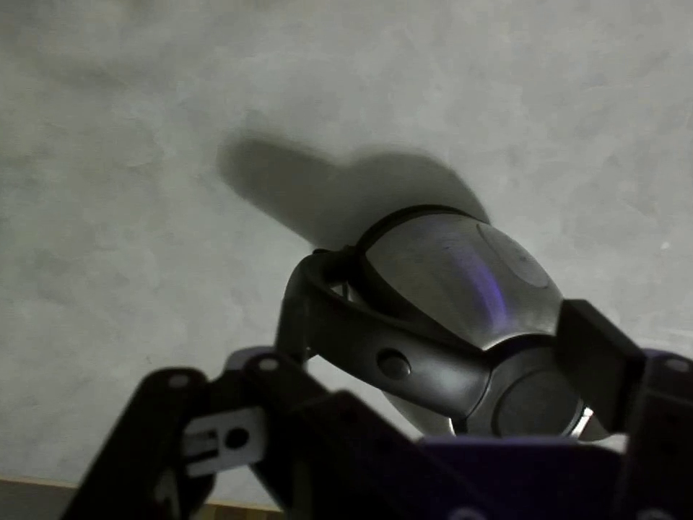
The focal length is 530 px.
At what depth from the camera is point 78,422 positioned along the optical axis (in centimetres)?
52.3

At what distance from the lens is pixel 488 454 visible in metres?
0.093

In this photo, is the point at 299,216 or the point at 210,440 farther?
the point at 299,216

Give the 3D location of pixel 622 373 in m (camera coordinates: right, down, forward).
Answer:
(0.067, 0.027, 0.129)

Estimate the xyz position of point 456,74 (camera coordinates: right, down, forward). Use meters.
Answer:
(0.097, -0.164, 0.470)

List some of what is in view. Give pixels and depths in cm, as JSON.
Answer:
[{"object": "round button", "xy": [393, 363], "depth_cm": 28.4}]

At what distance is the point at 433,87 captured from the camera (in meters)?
0.471

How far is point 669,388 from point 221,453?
0.094 metres

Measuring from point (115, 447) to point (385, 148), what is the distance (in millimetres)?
419

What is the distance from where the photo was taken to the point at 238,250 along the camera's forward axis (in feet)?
1.611

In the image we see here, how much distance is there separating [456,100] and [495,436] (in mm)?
297

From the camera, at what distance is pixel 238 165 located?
47.1 cm

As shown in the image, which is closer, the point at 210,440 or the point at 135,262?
the point at 210,440

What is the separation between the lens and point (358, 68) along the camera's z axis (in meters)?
0.461

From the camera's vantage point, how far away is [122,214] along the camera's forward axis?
473 mm

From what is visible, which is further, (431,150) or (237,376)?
(431,150)

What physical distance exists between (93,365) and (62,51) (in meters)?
0.284

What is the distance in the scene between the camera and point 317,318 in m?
0.299
